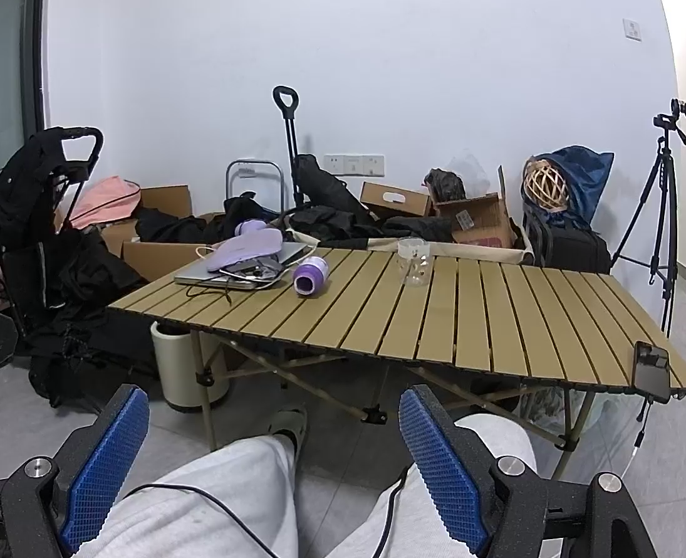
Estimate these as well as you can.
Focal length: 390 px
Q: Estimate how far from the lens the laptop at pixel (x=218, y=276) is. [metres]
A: about 0.812 m
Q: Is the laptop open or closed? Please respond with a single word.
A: Closed
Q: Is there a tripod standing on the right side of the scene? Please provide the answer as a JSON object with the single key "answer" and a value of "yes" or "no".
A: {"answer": "yes"}
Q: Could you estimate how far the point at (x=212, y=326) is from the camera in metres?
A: about 0.653 m
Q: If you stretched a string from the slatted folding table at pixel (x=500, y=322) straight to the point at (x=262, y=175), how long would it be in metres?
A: about 1.301 m
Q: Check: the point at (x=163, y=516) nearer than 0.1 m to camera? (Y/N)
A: N
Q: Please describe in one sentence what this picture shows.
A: The picture shows an indoor area viewed from between two blue-padded gripper fingers, with a seated person's legs in front of a tan slatted table holding several items, and bags, boxes and other belongings piled against a white wall behind it.
